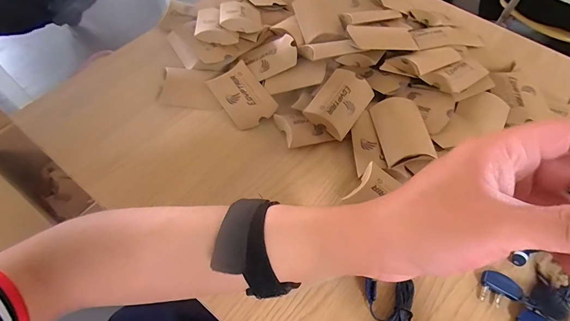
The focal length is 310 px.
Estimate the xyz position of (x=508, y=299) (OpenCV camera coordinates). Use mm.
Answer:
(215, 134, 300)

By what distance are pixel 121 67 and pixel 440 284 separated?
46.3 cm

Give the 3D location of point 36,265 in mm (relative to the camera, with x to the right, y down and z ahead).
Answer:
(-175, 74, 219)

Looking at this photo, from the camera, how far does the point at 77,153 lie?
35.0 cm

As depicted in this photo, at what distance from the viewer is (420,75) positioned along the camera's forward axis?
1.236 feet

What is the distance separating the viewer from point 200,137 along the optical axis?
0.380 meters

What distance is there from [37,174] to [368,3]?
3.345 feet

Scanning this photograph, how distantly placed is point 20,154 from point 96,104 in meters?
0.684

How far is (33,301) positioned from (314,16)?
0.433 metres

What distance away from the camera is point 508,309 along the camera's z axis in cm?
29.6

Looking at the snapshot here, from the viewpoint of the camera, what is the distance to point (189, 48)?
16.97 inches

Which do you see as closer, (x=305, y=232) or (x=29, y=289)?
(x=305, y=232)

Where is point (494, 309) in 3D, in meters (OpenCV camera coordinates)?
(0.198, 0.141, 0.295)

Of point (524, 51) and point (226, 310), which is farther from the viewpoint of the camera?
point (524, 51)

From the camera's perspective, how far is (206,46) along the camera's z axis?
1.380ft

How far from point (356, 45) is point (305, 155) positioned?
152mm

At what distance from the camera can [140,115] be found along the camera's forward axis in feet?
1.298

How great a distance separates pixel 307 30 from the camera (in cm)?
42.5

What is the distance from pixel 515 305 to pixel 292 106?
308mm

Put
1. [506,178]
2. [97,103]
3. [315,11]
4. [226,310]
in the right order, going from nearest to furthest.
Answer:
[506,178] → [226,310] → [97,103] → [315,11]

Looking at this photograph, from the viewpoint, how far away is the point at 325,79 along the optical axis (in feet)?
1.286

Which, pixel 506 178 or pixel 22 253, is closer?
pixel 506 178

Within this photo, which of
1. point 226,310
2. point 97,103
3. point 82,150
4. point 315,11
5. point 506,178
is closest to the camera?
point 506,178
